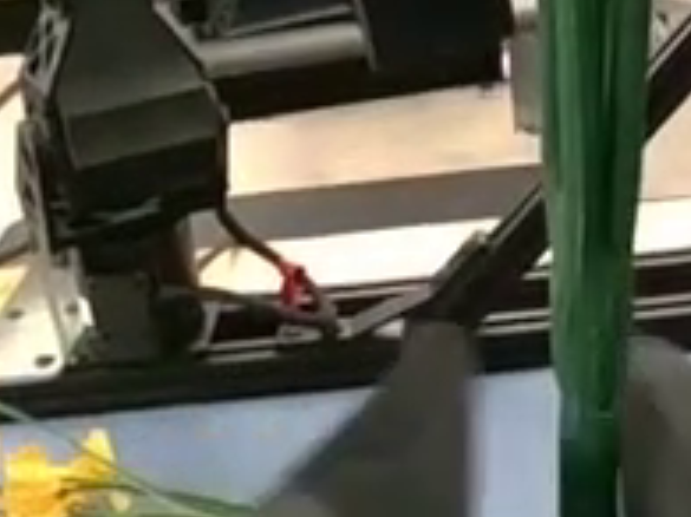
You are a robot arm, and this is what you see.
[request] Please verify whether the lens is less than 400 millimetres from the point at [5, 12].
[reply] no
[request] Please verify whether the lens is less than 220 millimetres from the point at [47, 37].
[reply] no
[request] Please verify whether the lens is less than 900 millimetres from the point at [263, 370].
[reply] yes
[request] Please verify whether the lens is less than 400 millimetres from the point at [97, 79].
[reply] no
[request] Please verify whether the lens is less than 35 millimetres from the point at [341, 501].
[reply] no
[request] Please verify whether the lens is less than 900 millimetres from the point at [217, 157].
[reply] yes
